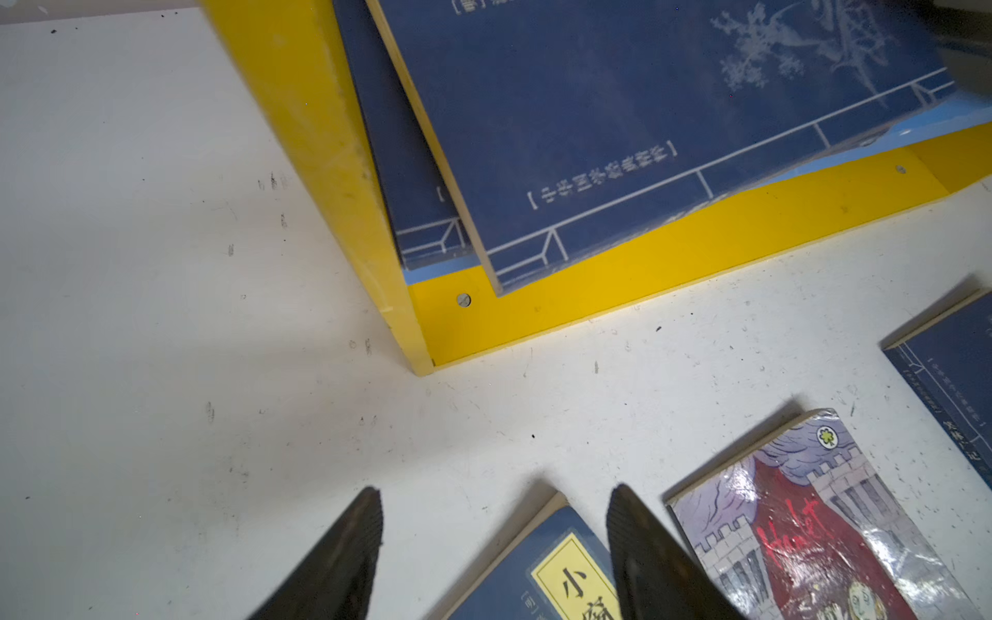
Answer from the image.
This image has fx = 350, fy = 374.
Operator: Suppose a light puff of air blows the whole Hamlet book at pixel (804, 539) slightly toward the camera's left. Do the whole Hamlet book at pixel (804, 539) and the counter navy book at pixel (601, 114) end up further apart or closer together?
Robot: closer together
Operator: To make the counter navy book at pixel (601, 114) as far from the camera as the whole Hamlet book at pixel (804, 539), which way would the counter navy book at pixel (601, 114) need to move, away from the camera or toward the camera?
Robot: away from the camera
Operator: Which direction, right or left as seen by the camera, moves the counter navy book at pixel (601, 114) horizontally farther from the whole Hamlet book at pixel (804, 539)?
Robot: left
